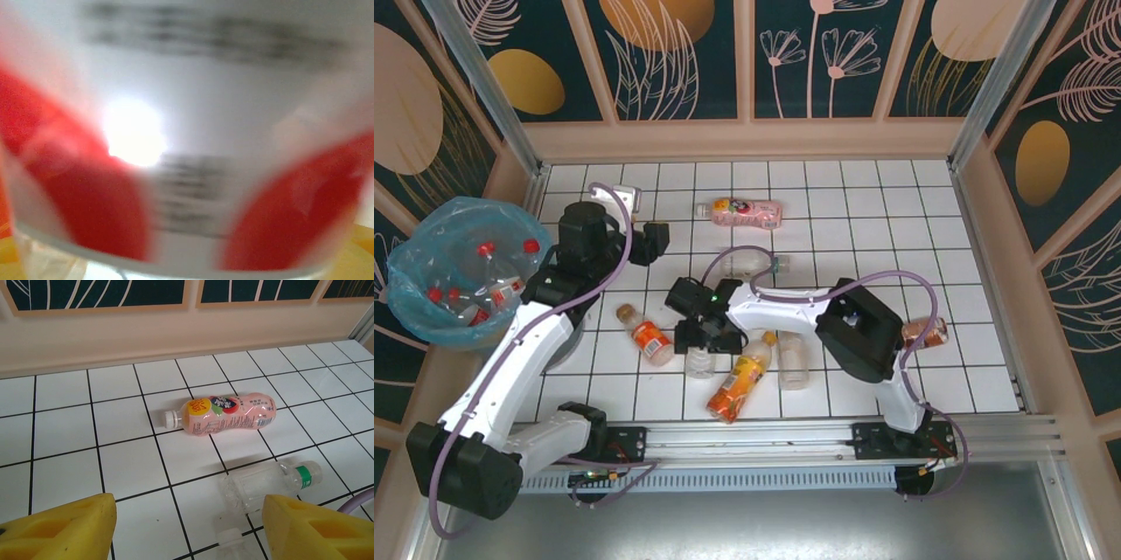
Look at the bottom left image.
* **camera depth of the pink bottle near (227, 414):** 0.396 meters
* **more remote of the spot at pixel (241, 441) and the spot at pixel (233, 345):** the spot at pixel (233, 345)
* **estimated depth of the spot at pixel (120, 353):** 0.540 meters
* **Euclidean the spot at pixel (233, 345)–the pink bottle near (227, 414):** 0.312 meters
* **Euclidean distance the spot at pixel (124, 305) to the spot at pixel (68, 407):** 0.230 meters
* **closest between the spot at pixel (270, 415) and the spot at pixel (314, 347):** the spot at pixel (270, 415)
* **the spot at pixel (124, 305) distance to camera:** 0.459 meters
